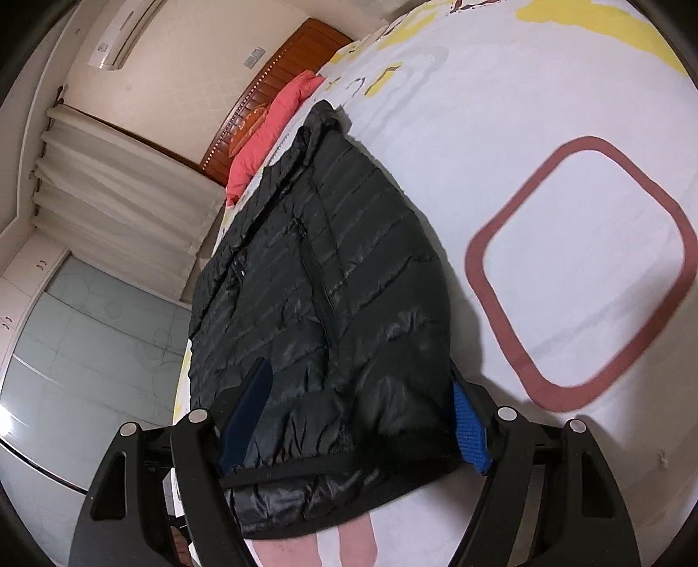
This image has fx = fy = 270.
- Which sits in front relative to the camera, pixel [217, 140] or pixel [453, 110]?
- Pixel [453, 110]
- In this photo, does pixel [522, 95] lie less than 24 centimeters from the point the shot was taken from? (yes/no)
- Yes
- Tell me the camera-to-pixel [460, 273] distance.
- 12 centimeters
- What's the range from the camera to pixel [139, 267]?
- 183 centimeters
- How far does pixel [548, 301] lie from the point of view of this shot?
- 8 centimeters
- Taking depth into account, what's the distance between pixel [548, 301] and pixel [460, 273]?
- 5 centimeters
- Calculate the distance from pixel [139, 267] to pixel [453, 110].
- 263 centimeters
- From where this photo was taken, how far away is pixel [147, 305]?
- 199 centimeters
